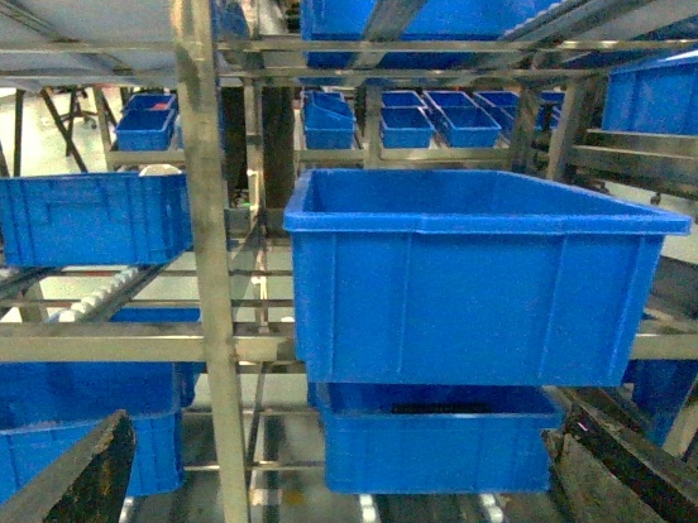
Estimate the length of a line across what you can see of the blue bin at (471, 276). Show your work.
Actual size ~ 32.6 cm
Endpoints: (294, 275), (652, 279)
Size in the image = sqrt((652 - 294)**2 + (279 - 275)**2) = 358 px
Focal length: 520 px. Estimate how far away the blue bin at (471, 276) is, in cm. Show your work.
Distance from the camera = focal length * actual size / size in the image = 520 * 32.6 / 358 = 47.4 cm
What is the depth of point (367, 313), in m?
0.480
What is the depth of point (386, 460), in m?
0.924
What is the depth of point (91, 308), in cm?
76.1
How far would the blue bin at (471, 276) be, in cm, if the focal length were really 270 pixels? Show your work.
Distance from the camera = focal length * actual size / size in the image = 270 * 32.6 / 358 = 24.6 cm
